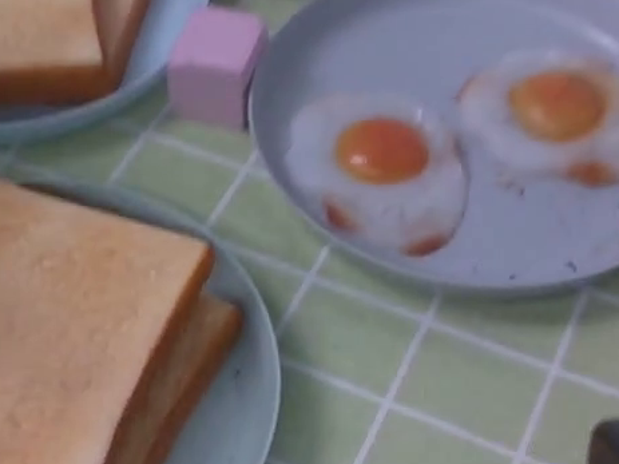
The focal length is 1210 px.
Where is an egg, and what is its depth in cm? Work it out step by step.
Location: (372, 150)
Opposite edges: (288, 147), (467, 192)
Span in the image = √((467 − 288)² + (192 − 147)²) = 185 px
Actual span ≈ 7.5 cm
Distance from the camera = focal length × actual span ÷ span in the image = 1210 × 7.5 ÷ 185 = 49.1 cm
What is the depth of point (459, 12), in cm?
55.6
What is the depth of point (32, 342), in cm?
40.5
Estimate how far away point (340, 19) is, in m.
0.548
